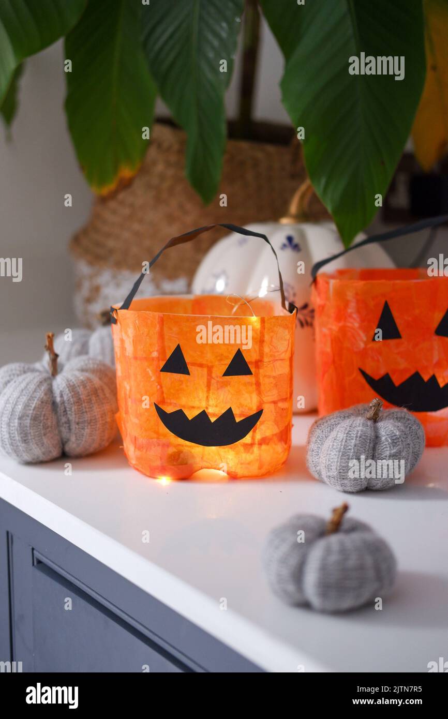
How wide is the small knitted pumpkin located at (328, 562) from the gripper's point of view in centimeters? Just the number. 7.1
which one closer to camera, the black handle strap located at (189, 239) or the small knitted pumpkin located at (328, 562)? small knitted pumpkin
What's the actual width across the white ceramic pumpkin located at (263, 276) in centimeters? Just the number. 17.0
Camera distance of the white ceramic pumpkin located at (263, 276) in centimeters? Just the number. 83.3
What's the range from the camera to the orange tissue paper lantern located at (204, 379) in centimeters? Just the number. 66.4
